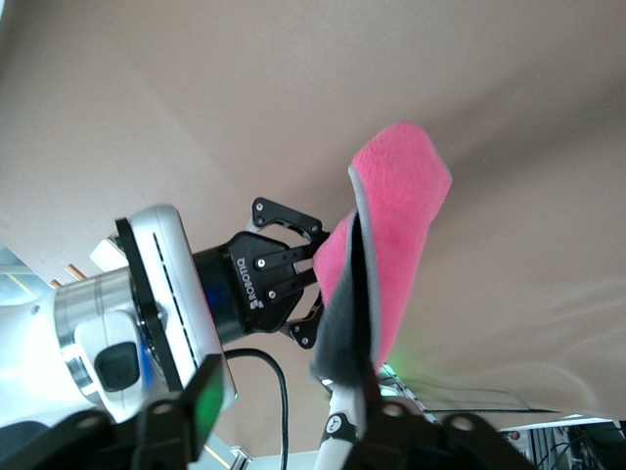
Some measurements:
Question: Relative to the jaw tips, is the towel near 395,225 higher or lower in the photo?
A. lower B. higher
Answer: B

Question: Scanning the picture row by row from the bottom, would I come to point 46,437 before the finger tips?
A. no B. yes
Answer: B

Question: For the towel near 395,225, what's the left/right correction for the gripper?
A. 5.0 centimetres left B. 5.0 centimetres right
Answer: B

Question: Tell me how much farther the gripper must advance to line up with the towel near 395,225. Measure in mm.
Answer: 26 millimetres

